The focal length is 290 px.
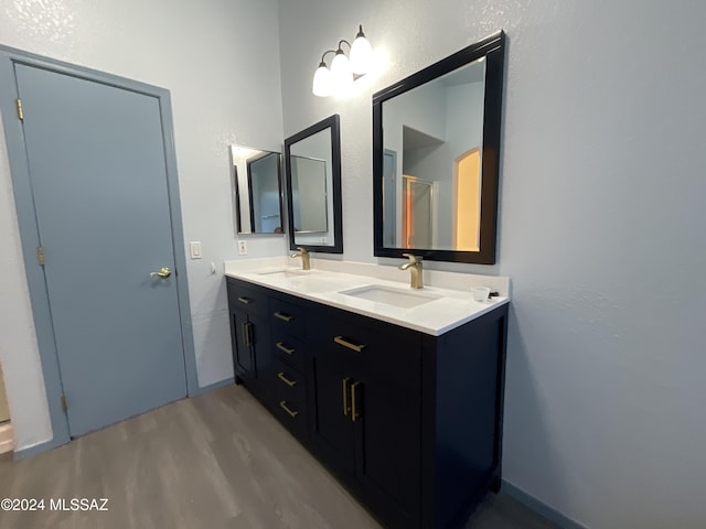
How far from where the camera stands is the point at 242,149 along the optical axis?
2191 mm

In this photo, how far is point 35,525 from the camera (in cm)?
120

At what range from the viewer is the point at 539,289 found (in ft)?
3.73

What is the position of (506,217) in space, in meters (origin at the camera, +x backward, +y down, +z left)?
(-1.20, -0.19, -0.64)

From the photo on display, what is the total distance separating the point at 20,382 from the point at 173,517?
3.79 feet

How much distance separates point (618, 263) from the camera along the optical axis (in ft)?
3.12

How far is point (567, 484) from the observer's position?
44.2 inches

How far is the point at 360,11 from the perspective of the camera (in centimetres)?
166

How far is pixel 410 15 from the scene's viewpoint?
1.41 metres

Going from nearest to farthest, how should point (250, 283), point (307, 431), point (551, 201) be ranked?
point (551, 201) < point (307, 431) < point (250, 283)

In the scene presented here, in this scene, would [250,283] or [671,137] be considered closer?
[671,137]

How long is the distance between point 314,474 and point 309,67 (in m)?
2.52

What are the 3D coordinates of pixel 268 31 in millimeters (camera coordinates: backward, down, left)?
(-2258, -1816, 657)

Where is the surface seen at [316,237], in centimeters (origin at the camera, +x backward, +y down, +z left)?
(-220, -20, 28)

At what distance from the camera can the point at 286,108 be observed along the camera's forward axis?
2.34 meters

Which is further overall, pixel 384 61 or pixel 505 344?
pixel 384 61

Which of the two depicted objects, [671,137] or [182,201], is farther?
[182,201]

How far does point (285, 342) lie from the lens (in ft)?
5.21

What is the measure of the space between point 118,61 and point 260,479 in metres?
2.44

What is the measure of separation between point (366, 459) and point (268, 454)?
669 mm

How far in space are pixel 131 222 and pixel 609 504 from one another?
2.64 meters

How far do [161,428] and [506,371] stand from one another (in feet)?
6.54

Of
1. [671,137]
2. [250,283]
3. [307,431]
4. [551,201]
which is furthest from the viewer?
[250,283]
